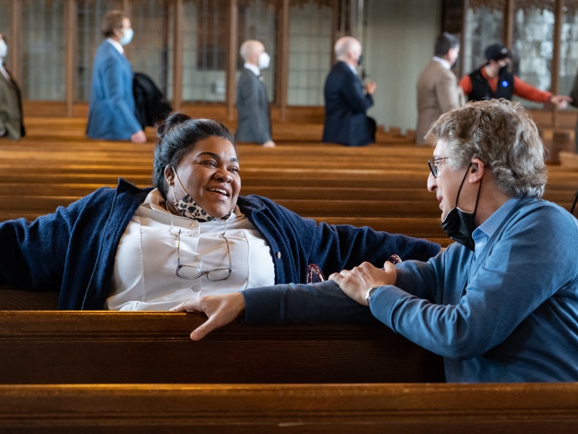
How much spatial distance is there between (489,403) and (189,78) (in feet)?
31.1

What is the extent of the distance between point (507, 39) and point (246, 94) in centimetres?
409

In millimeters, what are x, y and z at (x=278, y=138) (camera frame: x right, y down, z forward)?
(-112, -829, 8804)

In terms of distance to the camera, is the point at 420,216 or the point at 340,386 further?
the point at 420,216

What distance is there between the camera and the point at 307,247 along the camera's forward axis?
2.36 meters

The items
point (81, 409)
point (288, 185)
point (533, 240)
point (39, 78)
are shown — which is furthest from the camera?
point (39, 78)

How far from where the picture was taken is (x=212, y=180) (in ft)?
7.56

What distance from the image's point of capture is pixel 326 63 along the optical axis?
10.5 m

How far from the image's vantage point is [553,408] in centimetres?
122

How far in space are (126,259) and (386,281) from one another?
0.80 m

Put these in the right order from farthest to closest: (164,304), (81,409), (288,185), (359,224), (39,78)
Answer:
(39,78)
(288,185)
(359,224)
(164,304)
(81,409)

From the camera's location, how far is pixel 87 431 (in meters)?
1.14

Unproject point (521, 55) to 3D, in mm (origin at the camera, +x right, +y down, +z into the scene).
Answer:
(2813, -1948, 10089)

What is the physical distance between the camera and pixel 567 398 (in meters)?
1.22

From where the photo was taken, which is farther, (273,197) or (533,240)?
(273,197)

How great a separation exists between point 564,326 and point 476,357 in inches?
6.4

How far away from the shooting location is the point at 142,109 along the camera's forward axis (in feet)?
24.4

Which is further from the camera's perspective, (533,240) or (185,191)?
(185,191)

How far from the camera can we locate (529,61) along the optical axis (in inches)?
399

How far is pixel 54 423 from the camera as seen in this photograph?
1138 millimetres

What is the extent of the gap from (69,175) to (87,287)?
1701mm

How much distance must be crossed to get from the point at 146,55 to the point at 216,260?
27.3ft

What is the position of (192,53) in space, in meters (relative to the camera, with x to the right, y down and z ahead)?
(-1.19, -2.02, 10.33)
